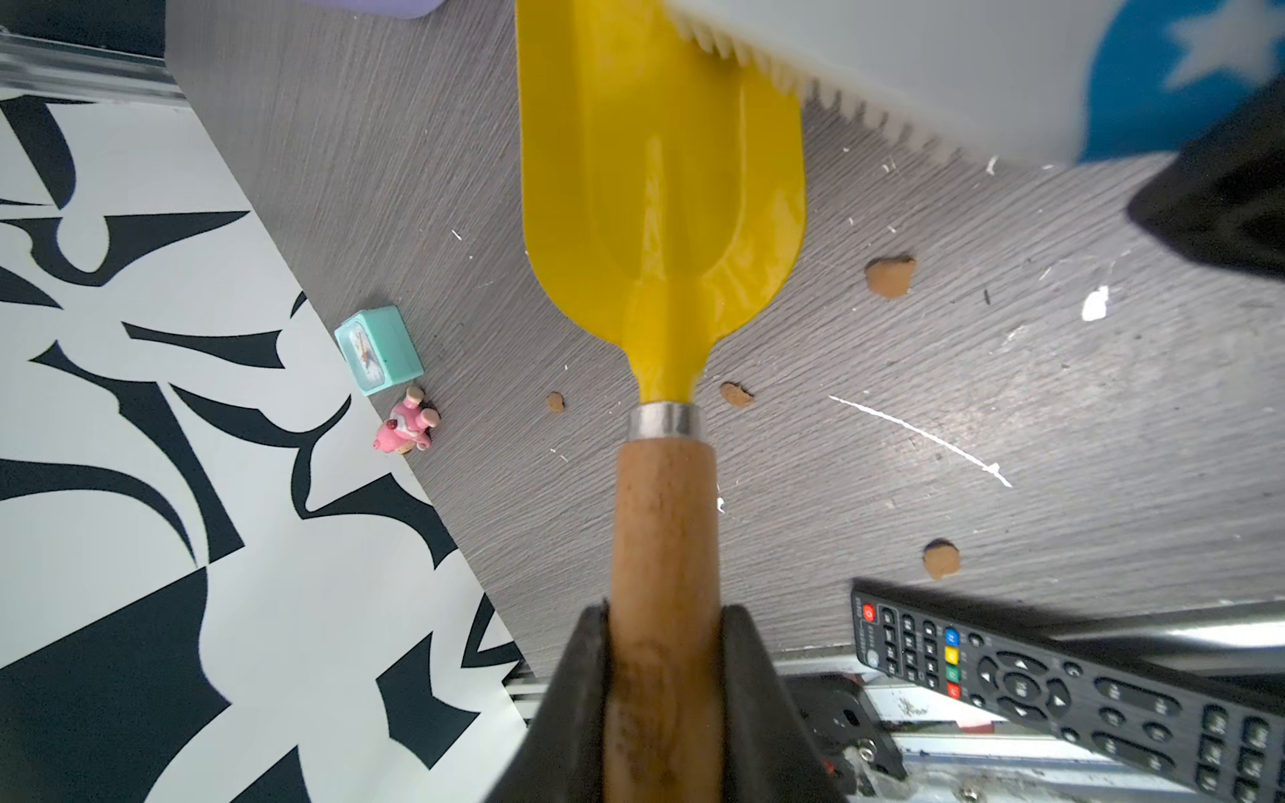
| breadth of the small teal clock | 0.055 metres |
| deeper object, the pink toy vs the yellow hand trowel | the pink toy |
